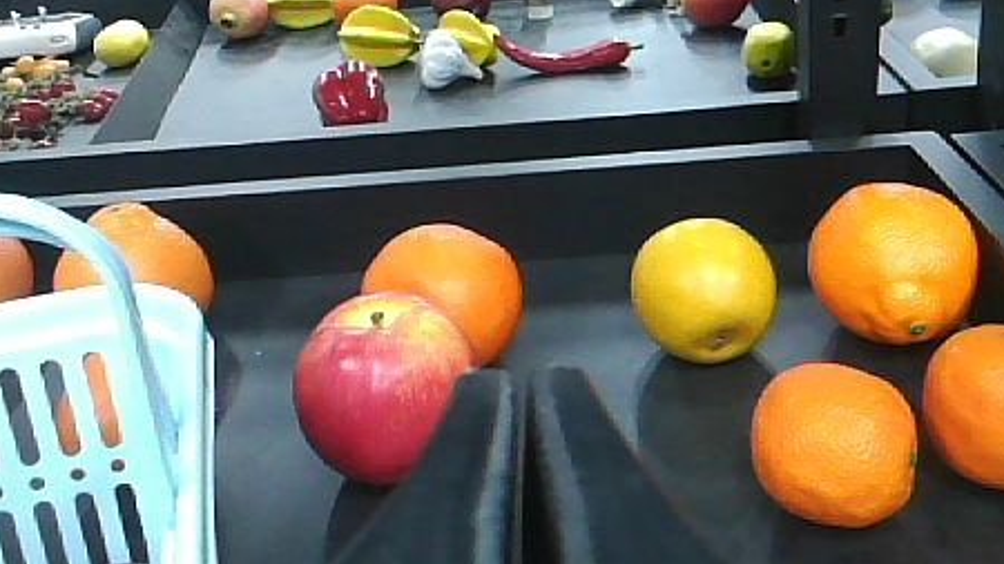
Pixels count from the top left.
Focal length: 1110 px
If the red apple tows the pale fruit @ <703, 275> behind it, which way is the pair heading in the image, right or left?
left
If this image loads line by line from the top down, which of the red apple or the pale fruit @ <703, 275> appears on screen first?
the pale fruit
Going straight to the red apple from the pale fruit @ <703, 275>, does the wrist move toward the image's right or left side?
left
